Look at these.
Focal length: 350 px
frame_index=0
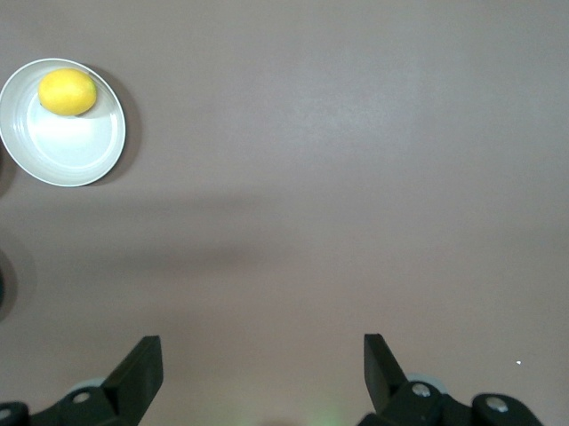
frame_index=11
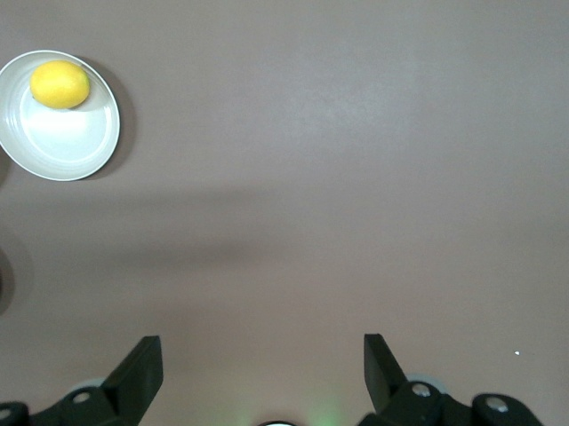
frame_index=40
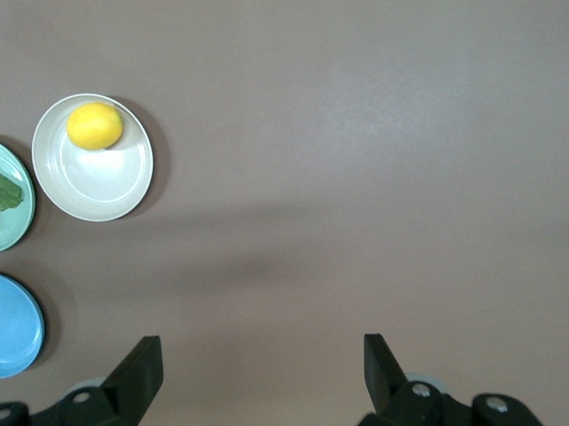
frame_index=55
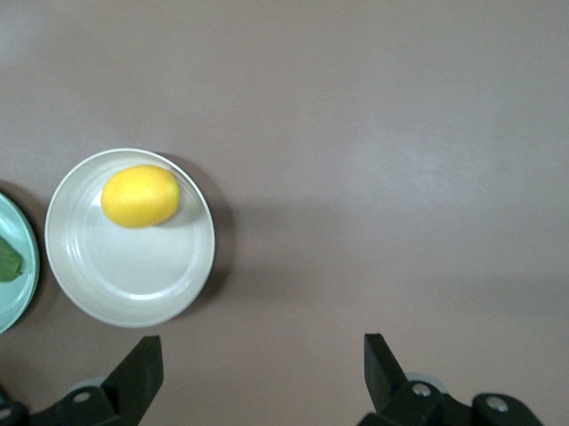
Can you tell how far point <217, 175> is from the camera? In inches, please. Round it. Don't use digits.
Fifteen inches
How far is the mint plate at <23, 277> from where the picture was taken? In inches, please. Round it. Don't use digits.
Sixteen inches
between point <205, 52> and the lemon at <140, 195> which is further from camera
Point <205, 52>
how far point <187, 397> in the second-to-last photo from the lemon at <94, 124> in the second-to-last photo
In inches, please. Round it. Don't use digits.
Nineteen inches
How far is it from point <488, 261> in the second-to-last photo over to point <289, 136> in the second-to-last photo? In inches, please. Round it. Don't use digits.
Fourteen inches
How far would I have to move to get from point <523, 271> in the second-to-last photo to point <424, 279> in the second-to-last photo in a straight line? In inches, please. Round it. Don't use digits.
Six inches
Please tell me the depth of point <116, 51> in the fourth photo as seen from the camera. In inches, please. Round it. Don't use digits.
Sixteen inches
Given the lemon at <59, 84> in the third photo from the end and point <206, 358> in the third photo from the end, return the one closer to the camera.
The lemon at <59, 84> in the third photo from the end
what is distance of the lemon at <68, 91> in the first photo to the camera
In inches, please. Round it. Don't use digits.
Nineteen inches
